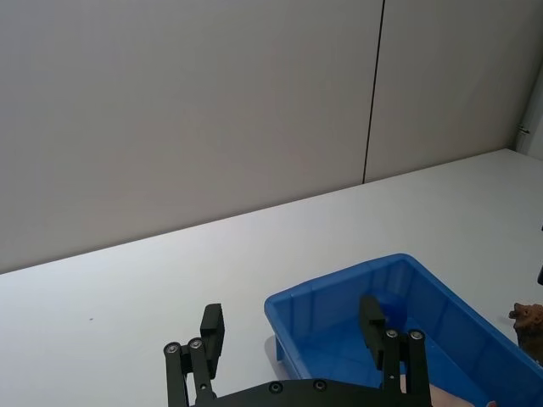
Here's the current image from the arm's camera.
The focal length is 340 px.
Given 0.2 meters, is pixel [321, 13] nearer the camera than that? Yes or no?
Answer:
no
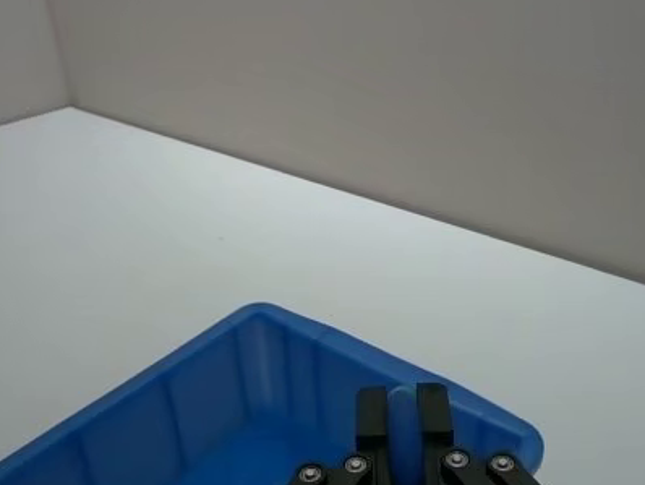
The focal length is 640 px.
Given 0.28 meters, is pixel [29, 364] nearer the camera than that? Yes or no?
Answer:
no
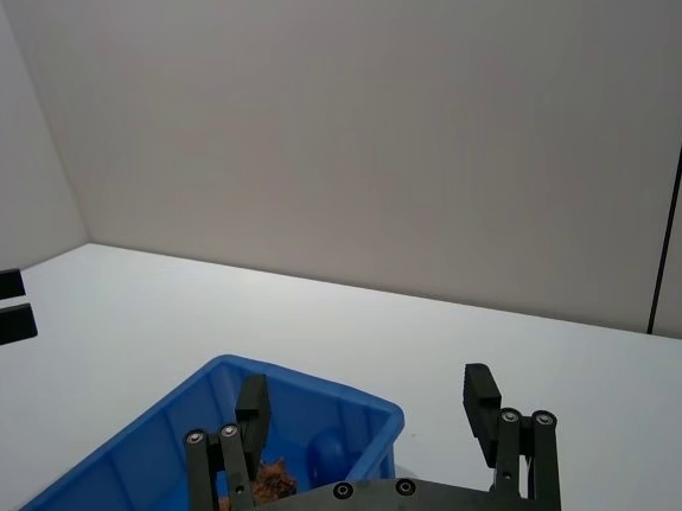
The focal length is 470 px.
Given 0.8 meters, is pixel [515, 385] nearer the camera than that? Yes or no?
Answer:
yes
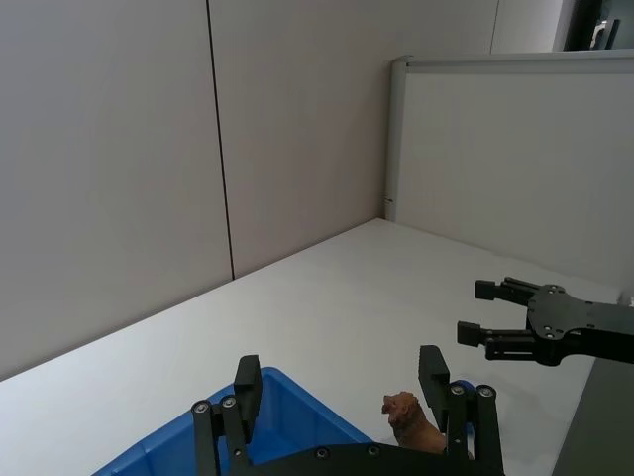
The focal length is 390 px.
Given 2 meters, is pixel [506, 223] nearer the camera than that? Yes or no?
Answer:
yes
